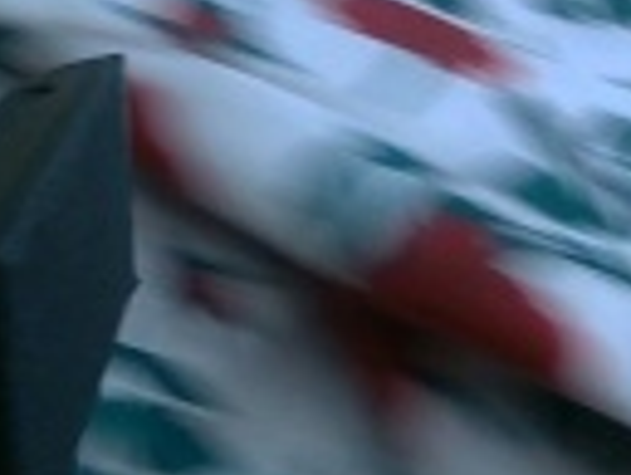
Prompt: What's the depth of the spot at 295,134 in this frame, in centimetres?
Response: 15.1 cm

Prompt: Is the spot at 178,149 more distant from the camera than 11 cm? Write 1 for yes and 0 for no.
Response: 1

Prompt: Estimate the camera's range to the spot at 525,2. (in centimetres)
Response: 22.4 cm

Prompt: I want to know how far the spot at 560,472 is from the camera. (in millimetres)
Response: 166 mm

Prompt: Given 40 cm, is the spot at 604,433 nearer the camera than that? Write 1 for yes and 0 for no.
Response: 1

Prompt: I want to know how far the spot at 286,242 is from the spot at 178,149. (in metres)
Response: 0.020 m

